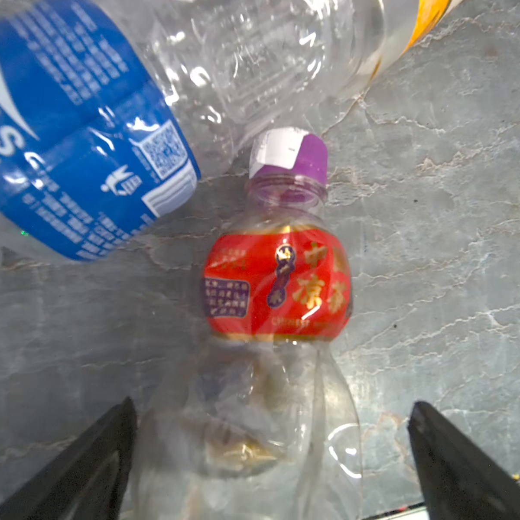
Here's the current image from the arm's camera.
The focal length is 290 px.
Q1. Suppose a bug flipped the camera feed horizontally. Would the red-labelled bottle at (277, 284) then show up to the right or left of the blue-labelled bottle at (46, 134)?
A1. Left.

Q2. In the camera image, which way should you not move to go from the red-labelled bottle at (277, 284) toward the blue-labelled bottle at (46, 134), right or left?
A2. Right.

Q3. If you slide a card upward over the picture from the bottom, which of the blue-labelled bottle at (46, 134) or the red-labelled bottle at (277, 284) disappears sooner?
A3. The red-labelled bottle.

